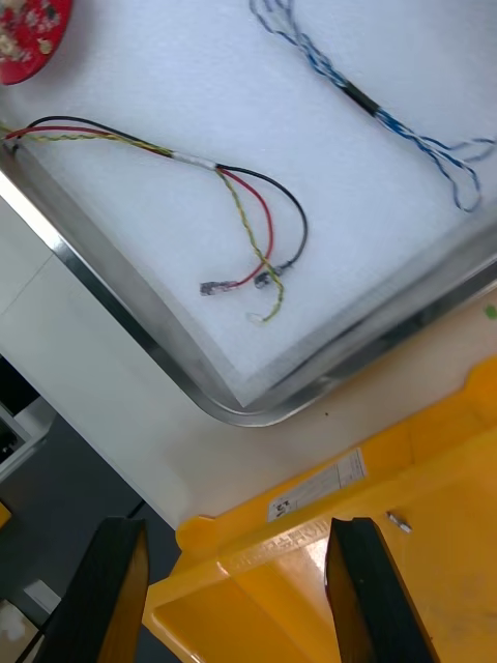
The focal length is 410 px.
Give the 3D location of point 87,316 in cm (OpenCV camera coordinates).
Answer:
(-10.3, -1.0, 27.6)

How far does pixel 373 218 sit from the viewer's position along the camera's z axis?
0.679ft

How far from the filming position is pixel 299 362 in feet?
0.779

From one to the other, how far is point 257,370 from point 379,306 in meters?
0.080

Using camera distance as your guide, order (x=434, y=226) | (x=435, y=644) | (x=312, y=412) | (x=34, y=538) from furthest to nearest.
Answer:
(x=34, y=538) > (x=435, y=644) > (x=312, y=412) > (x=434, y=226)

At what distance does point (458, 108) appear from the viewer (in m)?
0.183

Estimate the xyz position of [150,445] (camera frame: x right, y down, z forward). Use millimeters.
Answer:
(-67, 86, 307)

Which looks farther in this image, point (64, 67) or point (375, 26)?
point (64, 67)

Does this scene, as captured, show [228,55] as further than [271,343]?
No

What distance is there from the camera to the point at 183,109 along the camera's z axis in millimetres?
210

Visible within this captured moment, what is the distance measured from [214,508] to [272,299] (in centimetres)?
17.9

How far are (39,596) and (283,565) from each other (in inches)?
75.32

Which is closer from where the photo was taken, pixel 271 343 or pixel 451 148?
pixel 451 148

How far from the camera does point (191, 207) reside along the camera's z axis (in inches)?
8.93

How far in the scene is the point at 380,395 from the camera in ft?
0.819

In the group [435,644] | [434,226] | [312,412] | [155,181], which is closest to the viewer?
[434,226]

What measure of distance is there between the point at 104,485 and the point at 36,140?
1363 mm

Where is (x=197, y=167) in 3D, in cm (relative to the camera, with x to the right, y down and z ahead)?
(-2.3, -8.8, 21.9)

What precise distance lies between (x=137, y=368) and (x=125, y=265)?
0.075 m

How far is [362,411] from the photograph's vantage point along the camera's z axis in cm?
25.6

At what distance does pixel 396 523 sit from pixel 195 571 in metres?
0.136

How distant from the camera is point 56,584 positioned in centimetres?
166.2

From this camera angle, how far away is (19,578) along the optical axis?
170.6cm
